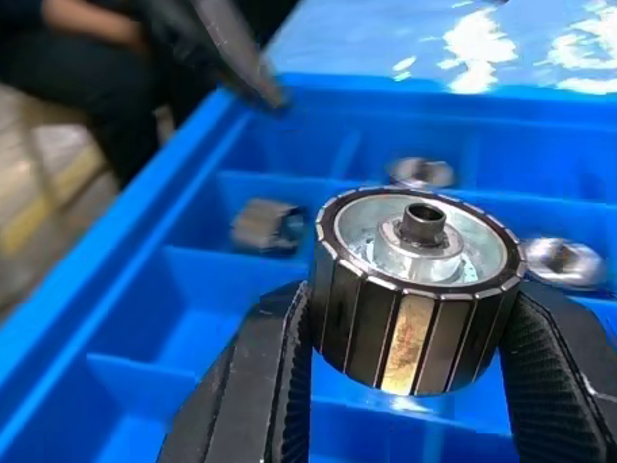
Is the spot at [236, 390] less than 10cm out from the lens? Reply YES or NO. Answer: YES
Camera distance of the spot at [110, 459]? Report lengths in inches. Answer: 6.5in
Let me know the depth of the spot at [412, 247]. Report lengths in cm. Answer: 8.4cm
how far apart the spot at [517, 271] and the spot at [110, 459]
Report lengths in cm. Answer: 14.0cm
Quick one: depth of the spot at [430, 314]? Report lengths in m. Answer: 0.077m
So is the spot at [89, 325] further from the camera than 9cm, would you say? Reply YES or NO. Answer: YES
